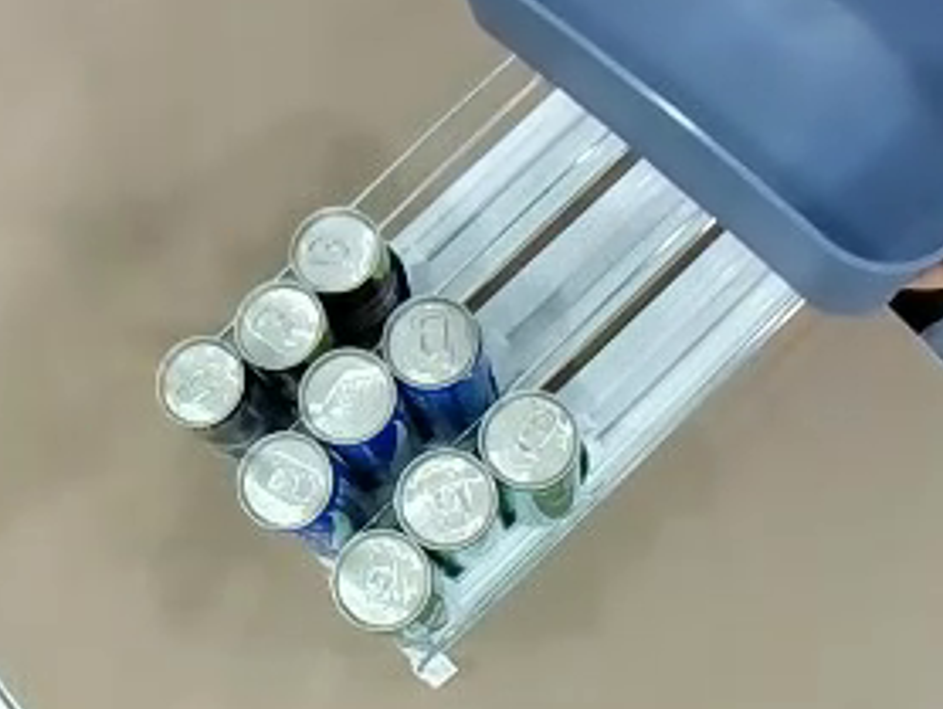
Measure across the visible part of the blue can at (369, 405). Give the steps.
True size ≈ 4.7 cm
Opposite edges: (327, 446), (394, 383)
Apparent size = √((394 - 327)² + (446 - 383)²) = 92 px
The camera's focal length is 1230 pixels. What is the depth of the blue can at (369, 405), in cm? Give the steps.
Distance from the camera = focal length × true size / apparent size = 1230 × 4.7 / 92 = 62.8 cm
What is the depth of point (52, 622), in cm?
79.2
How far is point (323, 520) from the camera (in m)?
0.642
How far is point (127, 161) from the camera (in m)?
0.847
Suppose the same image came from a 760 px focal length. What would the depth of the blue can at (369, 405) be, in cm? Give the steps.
Distance from the camera = focal length × true size / apparent size = 760 × 4.7 / 92 = 38.8 cm
